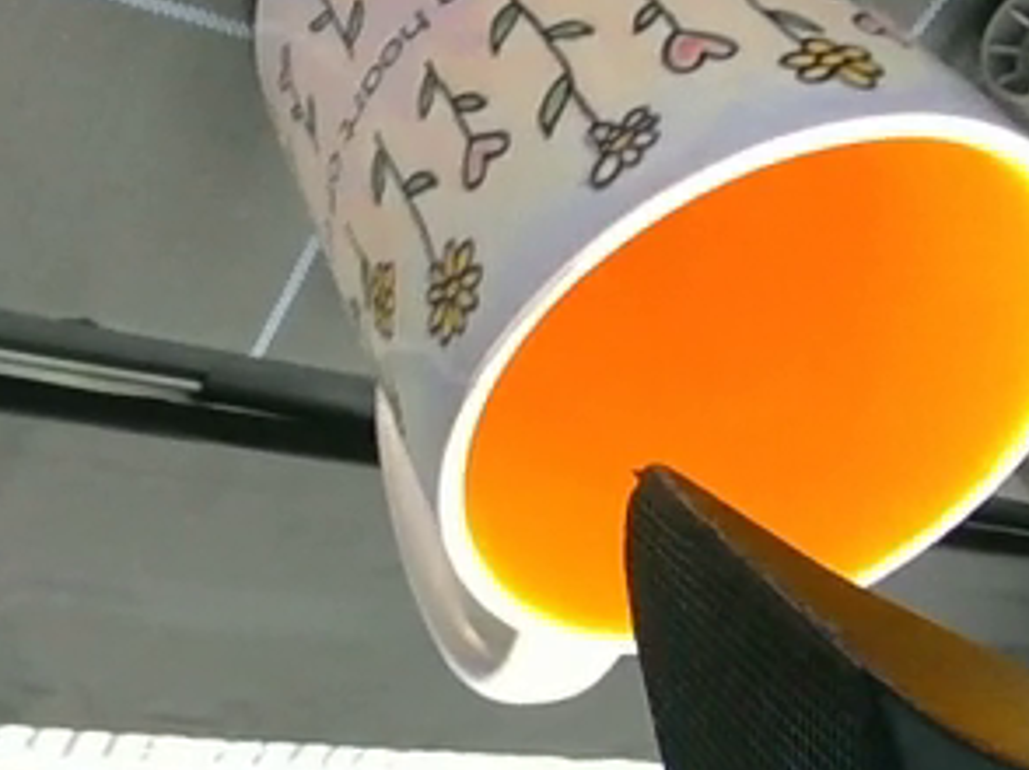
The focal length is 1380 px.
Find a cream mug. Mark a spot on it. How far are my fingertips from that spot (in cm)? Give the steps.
Where the fingertips would meet: pixel (297, 508), depth: about 14.9 cm
Cream mug: pixel (649, 201), depth: about 14.0 cm
Forward = object depth - fingertip depth = 14.0 - 14.9 = -0.9 cm
Right of the fingertips: about 3.6 cm
Down from the fingertips: about -3.2 cm
Total distance = sqrt(forward^2 + right^2 + down^2) = sqrt((-0.9)^2 + 3.6^2 + (-3.2)^2) = 4.9 cm
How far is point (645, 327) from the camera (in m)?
0.235
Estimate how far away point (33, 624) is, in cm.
33.3
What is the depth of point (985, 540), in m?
0.426
